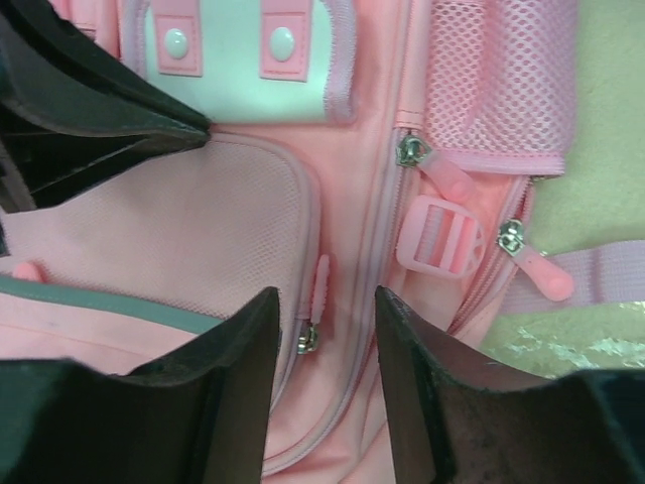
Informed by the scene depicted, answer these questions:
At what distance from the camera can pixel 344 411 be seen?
0.581 ft

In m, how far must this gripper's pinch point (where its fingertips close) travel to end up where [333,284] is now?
0.030

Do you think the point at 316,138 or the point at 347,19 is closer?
the point at 347,19

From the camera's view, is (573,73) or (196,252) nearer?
(573,73)

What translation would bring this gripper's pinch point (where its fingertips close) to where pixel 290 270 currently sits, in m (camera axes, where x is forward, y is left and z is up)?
(0.027, 0.016, 0.008)

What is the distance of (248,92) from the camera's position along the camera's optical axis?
0.179m

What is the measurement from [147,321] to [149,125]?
3.79 inches

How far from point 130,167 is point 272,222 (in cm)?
7.0

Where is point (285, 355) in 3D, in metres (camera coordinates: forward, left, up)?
(0.173, 0.020, -0.047)

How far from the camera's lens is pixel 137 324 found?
0.640 ft

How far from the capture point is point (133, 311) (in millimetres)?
197

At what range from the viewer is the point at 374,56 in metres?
0.167

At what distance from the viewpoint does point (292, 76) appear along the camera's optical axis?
16.7cm

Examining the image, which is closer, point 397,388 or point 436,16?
point 397,388

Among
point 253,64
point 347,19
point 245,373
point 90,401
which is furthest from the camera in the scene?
point 253,64

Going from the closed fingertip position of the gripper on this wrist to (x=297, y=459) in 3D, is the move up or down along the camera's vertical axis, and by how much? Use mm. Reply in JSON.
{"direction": "down", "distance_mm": 74}

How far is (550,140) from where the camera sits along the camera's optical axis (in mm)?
159

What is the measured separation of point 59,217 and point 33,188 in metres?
0.064

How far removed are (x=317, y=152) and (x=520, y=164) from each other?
8.8cm

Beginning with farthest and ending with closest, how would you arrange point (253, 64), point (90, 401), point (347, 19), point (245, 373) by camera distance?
1. point (253, 64)
2. point (347, 19)
3. point (245, 373)
4. point (90, 401)

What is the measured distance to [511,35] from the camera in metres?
0.158

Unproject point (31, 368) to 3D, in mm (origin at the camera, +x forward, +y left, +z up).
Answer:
(34, 26, -10)

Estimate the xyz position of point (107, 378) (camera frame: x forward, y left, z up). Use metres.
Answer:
(0.040, 0.023, -0.013)

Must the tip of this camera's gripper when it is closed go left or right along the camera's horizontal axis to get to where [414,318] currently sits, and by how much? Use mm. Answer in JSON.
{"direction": "right", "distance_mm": 24}

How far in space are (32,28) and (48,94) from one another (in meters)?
0.017

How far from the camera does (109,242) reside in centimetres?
20.0
